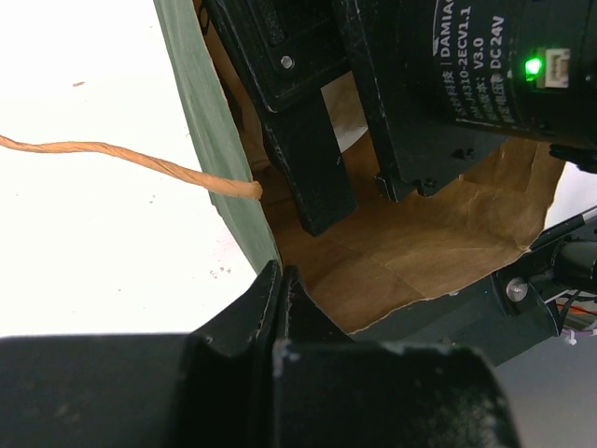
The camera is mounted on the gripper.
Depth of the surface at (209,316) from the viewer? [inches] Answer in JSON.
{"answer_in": 15.7}

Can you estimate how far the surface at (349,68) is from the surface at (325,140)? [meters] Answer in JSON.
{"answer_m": 0.024}

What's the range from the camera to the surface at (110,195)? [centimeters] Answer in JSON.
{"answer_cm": 36.9}

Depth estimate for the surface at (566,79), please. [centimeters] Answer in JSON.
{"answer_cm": 6.9}

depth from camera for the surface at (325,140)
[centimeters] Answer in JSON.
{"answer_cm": 12.6}

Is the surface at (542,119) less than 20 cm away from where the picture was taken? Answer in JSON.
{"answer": true}

